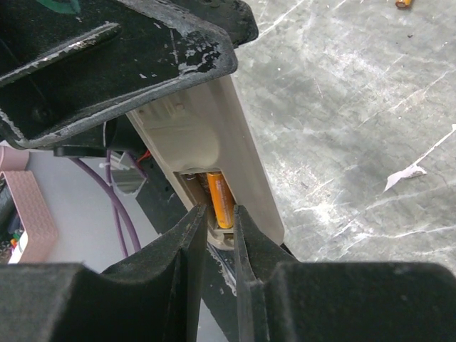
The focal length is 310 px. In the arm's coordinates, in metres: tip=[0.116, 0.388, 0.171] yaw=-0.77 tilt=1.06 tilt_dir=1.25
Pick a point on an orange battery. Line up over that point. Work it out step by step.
Orange battery: at (221, 196)
Where the gripper would land: (223, 207)
Error right in the picture ~ 0.001 m
Error up in the picture ~ 0.006 m
Picture right, in the arm's axes = (cos(yaw), sin(yaw)) = (cos(-0.77), sin(-0.77)) = (0.718, -0.696)
Picture up, in the arm's axes = (-sin(yaw), cos(yaw)) = (0.696, 0.718)
Move = error right * picture right + error up * picture up = 0.001 * (0.718, -0.696) + 0.006 * (0.696, 0.718) = (0.005, 0.004) m
Goal = tip + move = (0.116, 0.388) + (0.005, 0.004) = (0.121, 0.392) m
Length of the move = sqrt(0.005**2 + 0.004**2) = 0.006 m
Lined up before the move (within 0.02 m)? 0.006 < 0.02, so yes
